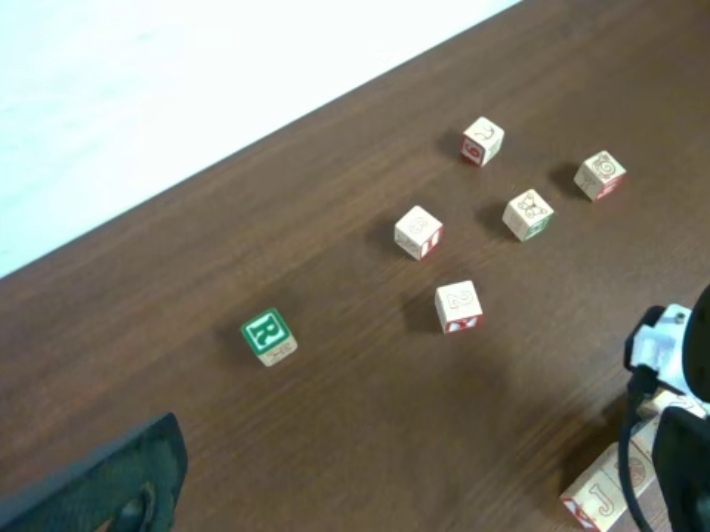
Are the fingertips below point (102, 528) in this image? no
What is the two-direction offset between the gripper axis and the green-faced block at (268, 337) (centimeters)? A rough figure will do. 12 cm left and 14 cm down
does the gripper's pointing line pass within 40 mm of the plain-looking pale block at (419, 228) no
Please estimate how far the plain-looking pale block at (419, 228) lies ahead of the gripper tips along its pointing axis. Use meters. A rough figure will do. 0.32 m
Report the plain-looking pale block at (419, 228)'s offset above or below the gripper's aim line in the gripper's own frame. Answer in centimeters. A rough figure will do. 8 cm down
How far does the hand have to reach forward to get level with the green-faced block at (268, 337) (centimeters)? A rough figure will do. 24 cm
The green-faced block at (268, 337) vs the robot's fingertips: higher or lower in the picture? higher
